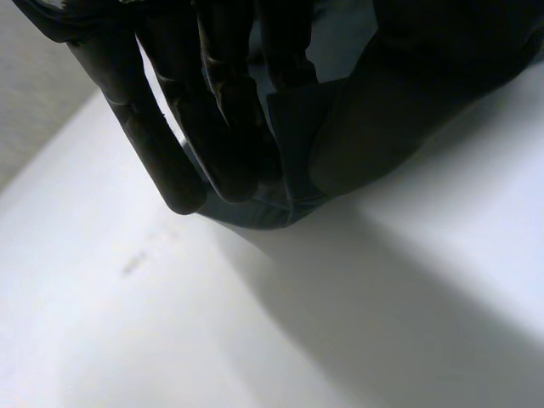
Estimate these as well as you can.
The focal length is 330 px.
1. 9 cm — is the spot at x=386, y=214 closer than that to the camera? Reply YES or NO.
NO
2. 60 cm — is the spot at x=166, y=272 closer than that to the camera? Reply YES or NO.
YES
3. 50 cm — is the spot at x=230, y=308 closer than that to the camera? Reply YES or NO.
YES
4. 35 cm — is the spot at x=490, y=260 closer than that to the camera? Reply YES or NO.
YES
5. 26 cm — is the spot at x=342, y=376 closer than that to the camera? Reply YES or NO.
YES
6. 34 cm — is the spot at x=403, y=337 closer than that to the camera? Reply YES or NO.
YES
7. From the spot at x=166, y=272, how far is the spot at x=342, y=376, in cm?
roughly 16.1 cm
